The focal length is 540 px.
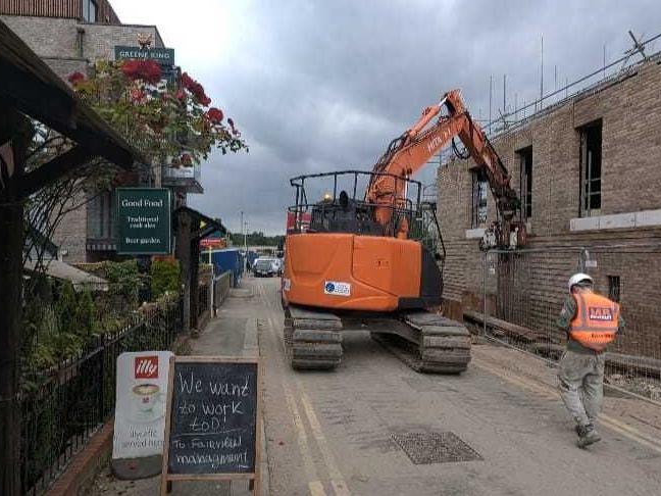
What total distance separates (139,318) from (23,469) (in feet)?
11.2

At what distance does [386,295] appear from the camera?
9174mm

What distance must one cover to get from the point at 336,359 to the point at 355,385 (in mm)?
569

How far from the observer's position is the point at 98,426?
5087mm

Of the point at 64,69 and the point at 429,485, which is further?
the point at 64,69

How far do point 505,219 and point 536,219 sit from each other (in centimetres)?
126

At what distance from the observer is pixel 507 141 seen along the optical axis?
1890 cm

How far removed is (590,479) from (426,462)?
4.63 feet

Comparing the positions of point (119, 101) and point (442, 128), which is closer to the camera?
point (119, 101)

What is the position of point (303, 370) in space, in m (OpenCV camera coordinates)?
(-0.46, 2.07, 9.05)

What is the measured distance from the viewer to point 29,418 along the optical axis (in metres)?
3.49

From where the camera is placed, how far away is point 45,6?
28834 mm

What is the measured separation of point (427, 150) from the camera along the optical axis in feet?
41.3

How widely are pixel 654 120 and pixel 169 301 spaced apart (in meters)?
10.7

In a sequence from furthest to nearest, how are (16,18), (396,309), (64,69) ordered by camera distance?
(16,18)
(64,69)
(396,309)

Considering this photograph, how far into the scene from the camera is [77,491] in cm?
392

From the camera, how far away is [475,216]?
21859 millimetres

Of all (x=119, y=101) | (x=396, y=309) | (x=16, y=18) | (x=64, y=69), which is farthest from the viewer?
(x=16, y=18)

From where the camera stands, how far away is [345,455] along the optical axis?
532 cm

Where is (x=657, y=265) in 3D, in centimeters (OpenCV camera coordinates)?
(673, 37, 1159)

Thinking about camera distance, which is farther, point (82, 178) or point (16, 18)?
point (16, 18)

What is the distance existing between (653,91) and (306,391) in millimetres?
10009

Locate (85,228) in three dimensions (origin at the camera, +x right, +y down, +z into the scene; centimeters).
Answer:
(-1144, -92, 2443)
